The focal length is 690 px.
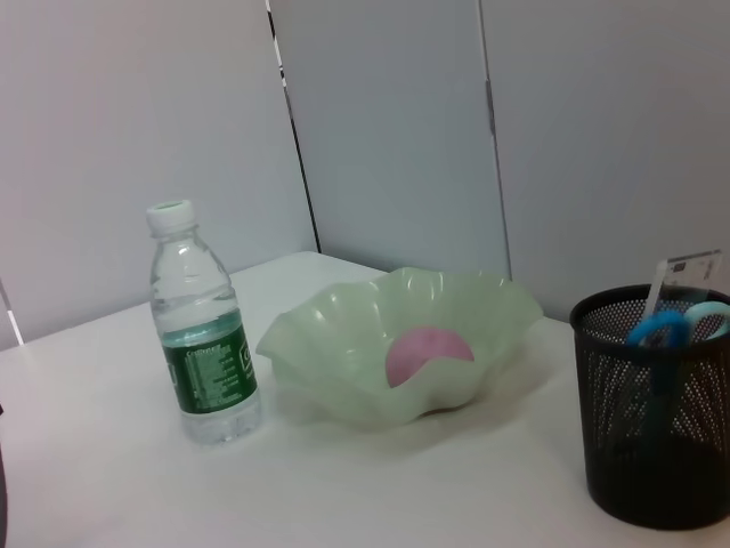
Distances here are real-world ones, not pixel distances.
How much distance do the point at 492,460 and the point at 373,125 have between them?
17.88 inches

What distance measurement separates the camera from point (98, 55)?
31.65 inches

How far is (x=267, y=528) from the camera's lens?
16.09 inches

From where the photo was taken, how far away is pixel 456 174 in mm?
681

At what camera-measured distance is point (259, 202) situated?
94.1 cm

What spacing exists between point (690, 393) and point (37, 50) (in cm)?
74.9

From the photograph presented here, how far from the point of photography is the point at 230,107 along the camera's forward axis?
895 millimetres

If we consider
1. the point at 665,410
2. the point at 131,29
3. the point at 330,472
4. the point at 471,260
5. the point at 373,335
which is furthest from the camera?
the point at 131,29

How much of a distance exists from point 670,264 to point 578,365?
87 millimetres

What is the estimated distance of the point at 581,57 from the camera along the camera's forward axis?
0.517 meters

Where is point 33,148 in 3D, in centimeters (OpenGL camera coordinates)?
(-38.4, 14.4, -78.9)

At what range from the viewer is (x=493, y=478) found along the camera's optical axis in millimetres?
415

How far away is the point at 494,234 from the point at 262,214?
394 millimetres

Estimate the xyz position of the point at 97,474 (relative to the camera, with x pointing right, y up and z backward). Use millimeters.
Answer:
(-198, -143, -501)

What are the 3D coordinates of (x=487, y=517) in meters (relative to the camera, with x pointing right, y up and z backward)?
(0.063, -0.134, -0.384)

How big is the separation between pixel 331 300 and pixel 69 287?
1.324ft

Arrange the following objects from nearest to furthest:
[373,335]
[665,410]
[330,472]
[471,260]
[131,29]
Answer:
1. [665,410]
2. [330,472]
3. [373,335]
4. [471,260]
5. [131,29]

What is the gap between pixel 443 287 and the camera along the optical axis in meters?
0.615

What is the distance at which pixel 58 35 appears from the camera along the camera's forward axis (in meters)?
0.779

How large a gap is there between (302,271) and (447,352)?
0.440 metres

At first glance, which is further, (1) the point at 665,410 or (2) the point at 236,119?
(2) the point at 236,119

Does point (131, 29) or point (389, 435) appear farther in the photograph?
point (131, 29)

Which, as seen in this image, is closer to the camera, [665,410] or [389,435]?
[665,410]
